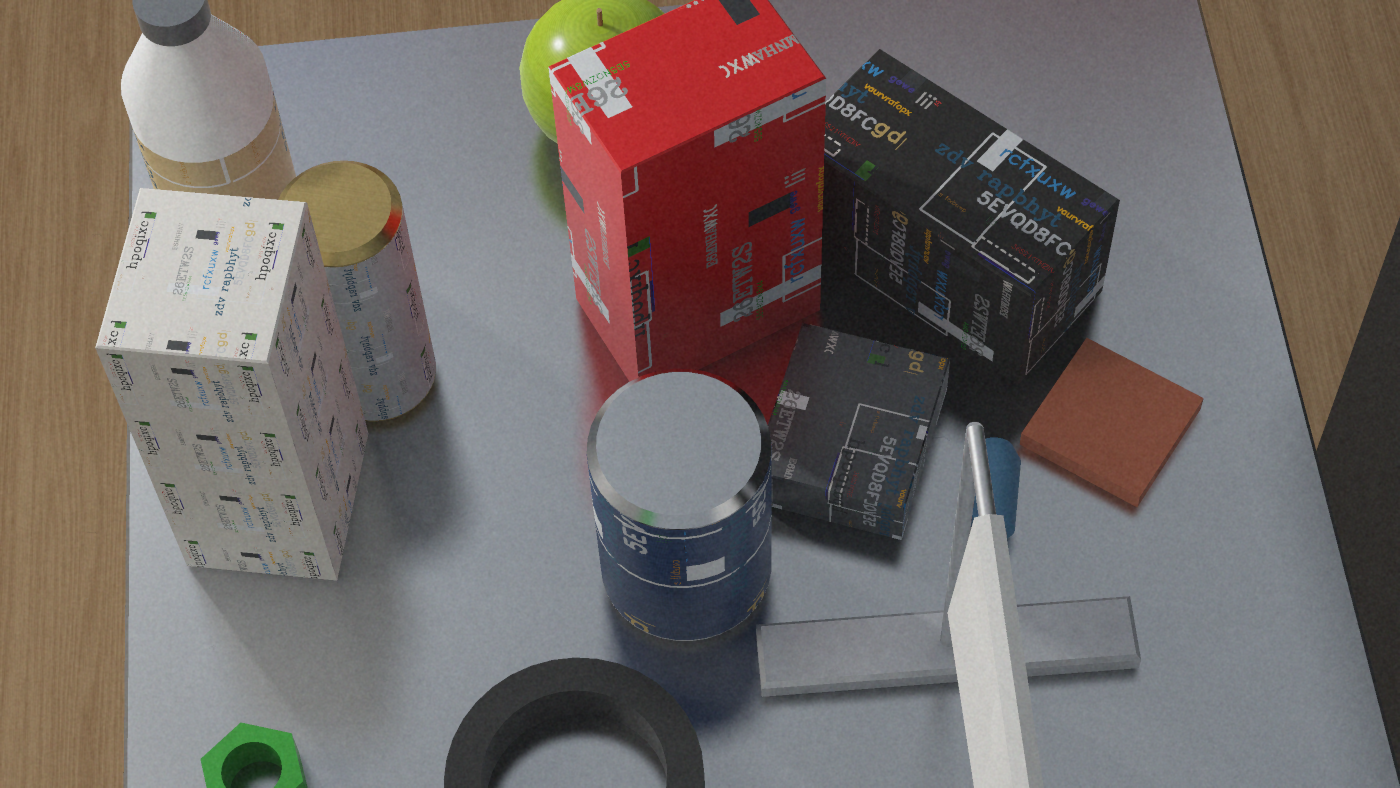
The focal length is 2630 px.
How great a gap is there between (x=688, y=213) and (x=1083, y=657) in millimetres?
249

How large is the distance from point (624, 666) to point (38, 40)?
135.4cm

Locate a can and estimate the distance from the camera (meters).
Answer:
(371,283), 1.091 meters

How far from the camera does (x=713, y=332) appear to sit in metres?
1.176

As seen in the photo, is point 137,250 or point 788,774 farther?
point 788,774

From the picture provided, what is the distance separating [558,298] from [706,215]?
0.143m

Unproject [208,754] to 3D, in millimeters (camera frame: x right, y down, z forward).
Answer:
(-202, 148, 1084)

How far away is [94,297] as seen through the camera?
2.128 metres

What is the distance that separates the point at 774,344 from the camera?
1203 mm

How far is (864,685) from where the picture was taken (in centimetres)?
110.9

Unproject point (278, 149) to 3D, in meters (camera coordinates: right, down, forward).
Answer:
(-0.186, -0.108, 1.163)

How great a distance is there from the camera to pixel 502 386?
1195mm

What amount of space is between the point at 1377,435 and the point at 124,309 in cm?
91.7

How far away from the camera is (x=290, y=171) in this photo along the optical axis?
1.187 meters

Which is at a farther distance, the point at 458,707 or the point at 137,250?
the point at 458,707

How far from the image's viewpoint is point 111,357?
3.283 ft

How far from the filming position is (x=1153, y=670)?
1.115 m

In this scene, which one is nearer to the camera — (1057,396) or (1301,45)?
(1057,396)
